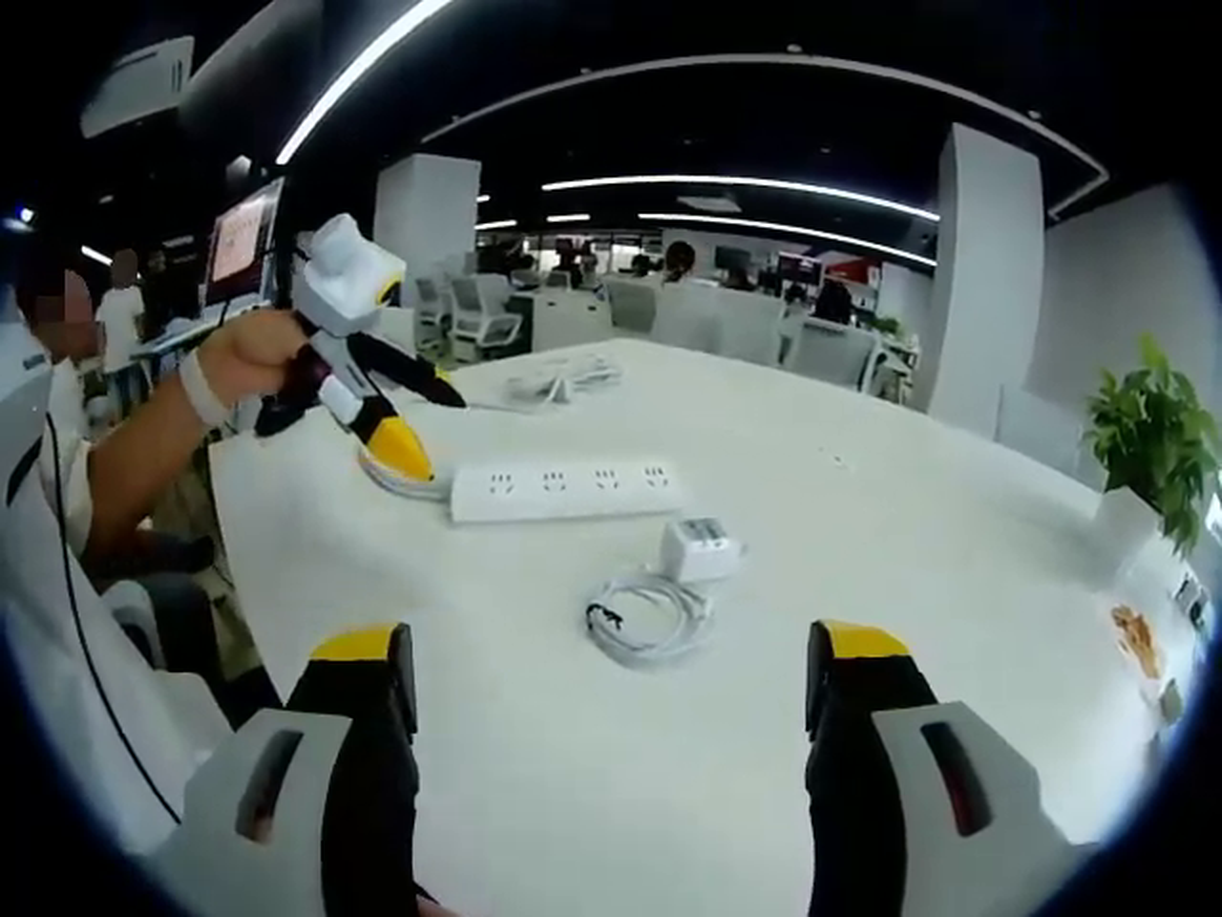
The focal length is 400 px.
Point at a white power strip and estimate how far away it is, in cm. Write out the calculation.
Position in the image: (506, 491)
Endpoints: (452, 495), (679, 482)
Size in the image = sqrt((679 - 452)^2 + (495 - 482)^2) = 227 px
True size: about 19.6 cm
Distance from the camera = focal length * true size / size in the image = 400 * 19.6 / 227 = 34.5 cm
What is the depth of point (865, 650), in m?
0.078
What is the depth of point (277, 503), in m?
0.301
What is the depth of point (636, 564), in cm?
29.1
